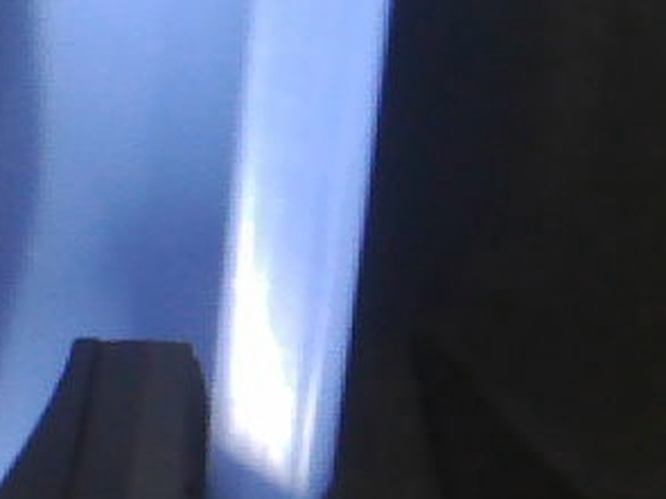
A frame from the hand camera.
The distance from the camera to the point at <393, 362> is 10.4 cm.
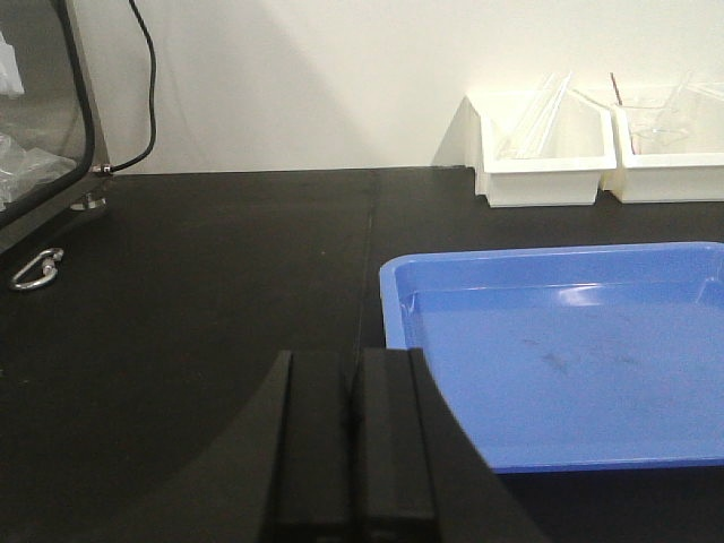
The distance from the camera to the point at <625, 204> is 71.2 cm.
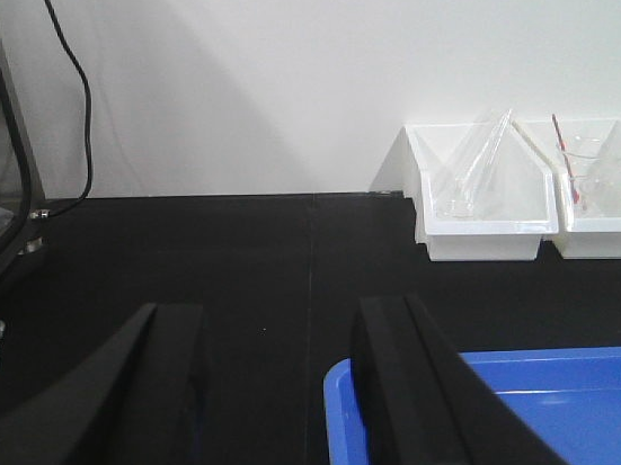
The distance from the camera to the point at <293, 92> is 83.2 cm.
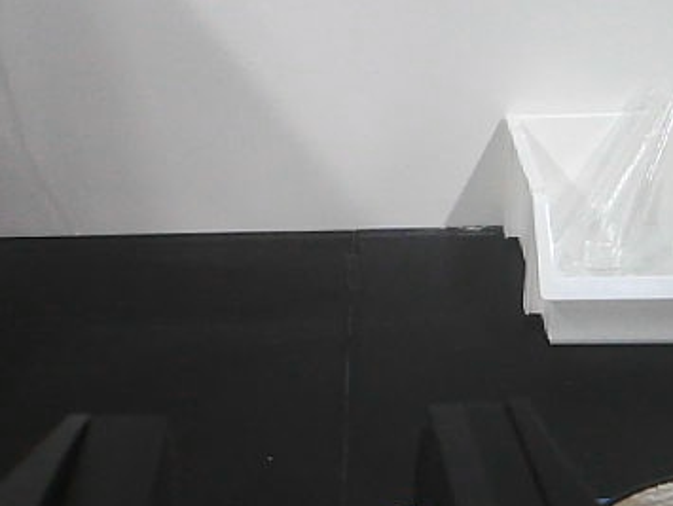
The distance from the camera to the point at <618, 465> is 60.9 cm.
